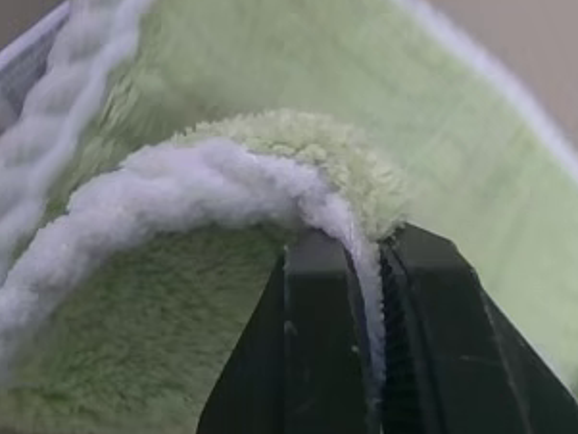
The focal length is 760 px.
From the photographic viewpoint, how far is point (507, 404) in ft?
0.219

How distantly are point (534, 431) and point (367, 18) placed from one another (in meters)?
0.100

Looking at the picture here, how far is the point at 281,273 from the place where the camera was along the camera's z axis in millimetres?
79

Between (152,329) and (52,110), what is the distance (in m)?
0.032

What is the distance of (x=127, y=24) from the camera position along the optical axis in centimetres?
10.5

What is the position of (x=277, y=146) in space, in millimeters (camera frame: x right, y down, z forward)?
(-1, -9, 93)

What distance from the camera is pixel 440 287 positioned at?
78 millimetres

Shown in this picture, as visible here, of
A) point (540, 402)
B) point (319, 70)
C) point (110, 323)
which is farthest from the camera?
point (319, 70)

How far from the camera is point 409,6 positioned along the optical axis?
0.157 meters

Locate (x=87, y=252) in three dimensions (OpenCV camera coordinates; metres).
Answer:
(-0.023, 0.004, 0.086)

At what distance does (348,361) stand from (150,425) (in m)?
0.049

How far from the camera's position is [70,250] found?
0.279 ft

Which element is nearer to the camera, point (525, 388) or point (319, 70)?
point (525, 388)

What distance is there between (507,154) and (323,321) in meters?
0.126

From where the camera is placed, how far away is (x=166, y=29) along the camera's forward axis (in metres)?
0.110

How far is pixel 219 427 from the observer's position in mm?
66

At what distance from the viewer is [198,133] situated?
9.8cm

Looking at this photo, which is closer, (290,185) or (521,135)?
(290,185)

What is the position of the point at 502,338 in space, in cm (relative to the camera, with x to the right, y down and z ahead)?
(2.1, 1.2, 7.4)

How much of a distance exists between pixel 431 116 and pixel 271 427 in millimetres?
111

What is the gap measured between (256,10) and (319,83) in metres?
0.020

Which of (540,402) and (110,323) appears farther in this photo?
(110,323)

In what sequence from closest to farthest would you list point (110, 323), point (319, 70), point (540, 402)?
point (540, 402)
point (110, 323)
point (319, 70)
